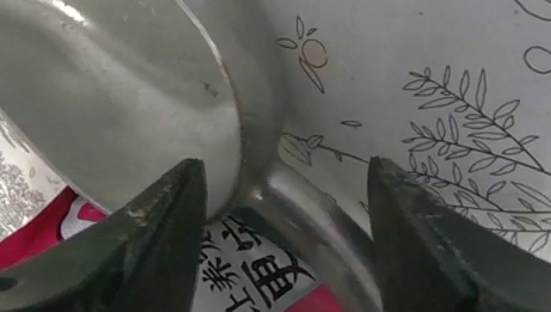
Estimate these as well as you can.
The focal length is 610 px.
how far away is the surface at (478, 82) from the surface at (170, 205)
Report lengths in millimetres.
Close to 71 millimetres.
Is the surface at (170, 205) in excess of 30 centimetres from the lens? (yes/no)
no
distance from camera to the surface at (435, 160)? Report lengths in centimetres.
14.9 centimetres or so.
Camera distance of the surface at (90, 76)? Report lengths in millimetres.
That's 149 millimetres.
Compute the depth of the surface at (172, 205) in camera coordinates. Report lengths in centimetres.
The depth is 11.6 centimetres.
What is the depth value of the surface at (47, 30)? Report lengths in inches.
Roughly 5.7 inches from the viewpoint.
